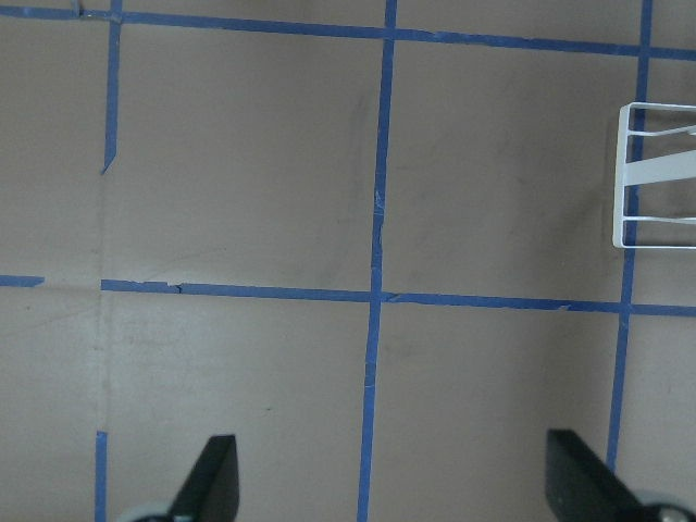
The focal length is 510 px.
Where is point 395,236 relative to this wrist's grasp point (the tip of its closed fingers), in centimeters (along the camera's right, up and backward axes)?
(3.0, 8.0, -30.6)

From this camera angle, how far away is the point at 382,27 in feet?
1.494

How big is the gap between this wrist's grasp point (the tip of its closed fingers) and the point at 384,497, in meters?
0.361

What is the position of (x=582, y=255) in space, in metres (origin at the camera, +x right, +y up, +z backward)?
(0.217, 0.006, -0.472)

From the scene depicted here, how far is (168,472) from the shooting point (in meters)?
0.471

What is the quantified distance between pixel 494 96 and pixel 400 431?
1.057ft

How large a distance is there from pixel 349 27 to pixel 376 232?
185 mm

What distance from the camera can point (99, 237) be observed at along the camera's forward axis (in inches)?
17.99

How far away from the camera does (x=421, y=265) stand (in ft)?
1.536

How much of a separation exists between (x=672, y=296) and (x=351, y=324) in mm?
305

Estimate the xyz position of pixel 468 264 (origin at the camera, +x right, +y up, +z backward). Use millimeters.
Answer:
(109, -3, -469)

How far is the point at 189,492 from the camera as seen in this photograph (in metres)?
0.115

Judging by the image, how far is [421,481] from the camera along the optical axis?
1.574 ft

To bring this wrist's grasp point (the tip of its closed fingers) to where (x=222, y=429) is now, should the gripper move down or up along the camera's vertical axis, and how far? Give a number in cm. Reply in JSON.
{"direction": "down", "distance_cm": 9.9}

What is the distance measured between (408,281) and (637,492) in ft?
1.002

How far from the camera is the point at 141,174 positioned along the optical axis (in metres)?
0.455

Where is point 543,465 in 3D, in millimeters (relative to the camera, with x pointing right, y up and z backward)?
(184, -196, -483)

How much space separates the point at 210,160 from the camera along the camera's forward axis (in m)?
0.456

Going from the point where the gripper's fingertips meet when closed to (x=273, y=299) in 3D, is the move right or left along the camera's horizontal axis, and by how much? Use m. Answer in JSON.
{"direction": "left", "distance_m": 0.082}

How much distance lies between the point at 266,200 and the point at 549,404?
1.073 feet

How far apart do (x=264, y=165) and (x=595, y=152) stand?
11.98 inches

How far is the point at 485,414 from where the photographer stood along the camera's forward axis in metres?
0.478
